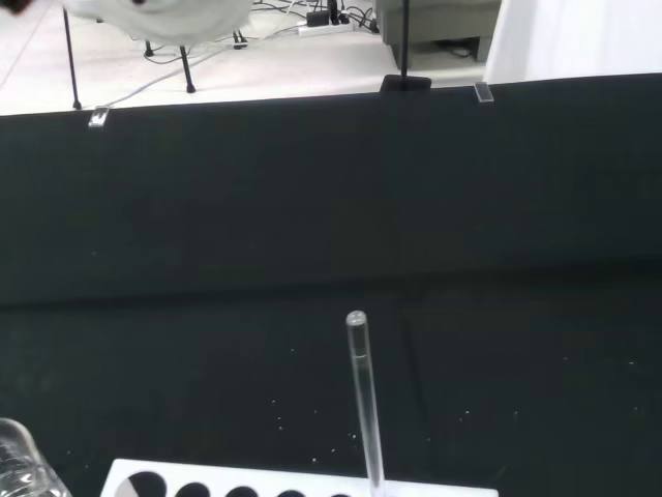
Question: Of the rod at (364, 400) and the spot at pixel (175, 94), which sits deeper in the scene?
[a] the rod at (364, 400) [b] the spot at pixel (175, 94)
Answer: [b]

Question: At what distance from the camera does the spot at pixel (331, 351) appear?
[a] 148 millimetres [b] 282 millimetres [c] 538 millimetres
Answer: [c]

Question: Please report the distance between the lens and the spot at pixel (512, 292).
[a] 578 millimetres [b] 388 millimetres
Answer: [a]

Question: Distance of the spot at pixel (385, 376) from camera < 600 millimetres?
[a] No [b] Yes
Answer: [b]

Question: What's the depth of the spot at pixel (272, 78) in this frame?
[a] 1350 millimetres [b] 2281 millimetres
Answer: [b]

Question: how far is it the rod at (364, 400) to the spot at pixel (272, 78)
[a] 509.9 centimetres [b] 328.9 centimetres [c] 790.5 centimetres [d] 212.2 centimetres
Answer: [d]

